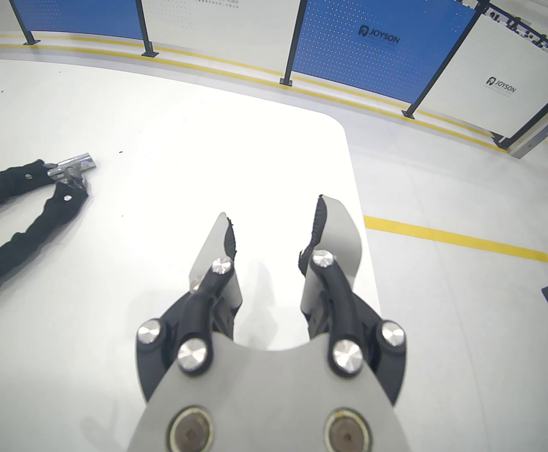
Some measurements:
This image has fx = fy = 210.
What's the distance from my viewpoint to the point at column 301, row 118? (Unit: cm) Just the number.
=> 40.1
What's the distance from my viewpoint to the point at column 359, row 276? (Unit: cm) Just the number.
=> 23.6
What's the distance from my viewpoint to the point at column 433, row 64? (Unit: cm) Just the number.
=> 194.5
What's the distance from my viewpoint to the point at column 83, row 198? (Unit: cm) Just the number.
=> 22.2
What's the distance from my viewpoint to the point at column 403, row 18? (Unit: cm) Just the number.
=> 166.8
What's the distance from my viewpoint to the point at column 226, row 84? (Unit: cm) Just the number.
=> 198.8
